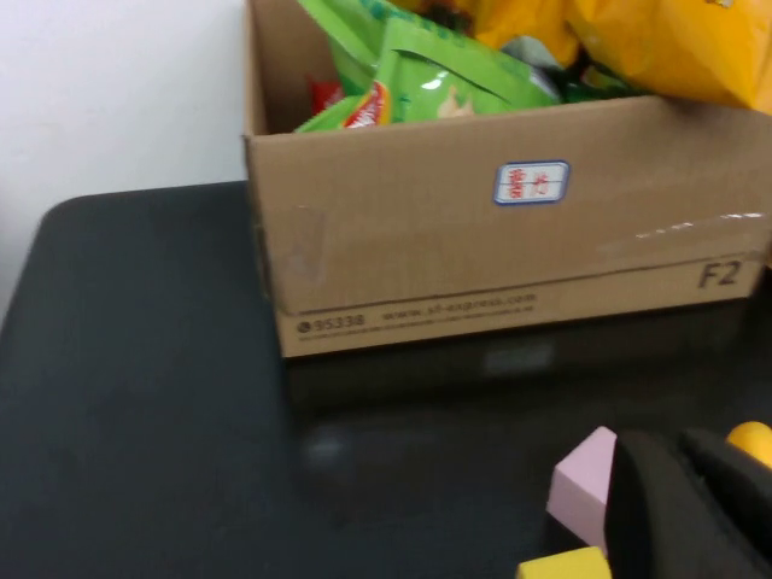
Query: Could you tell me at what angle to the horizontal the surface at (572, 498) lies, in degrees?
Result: 89°
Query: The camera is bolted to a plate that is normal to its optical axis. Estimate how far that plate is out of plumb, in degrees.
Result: 39°
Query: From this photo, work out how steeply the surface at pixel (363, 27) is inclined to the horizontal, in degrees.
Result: 81°
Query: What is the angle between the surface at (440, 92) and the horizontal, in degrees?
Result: 59°
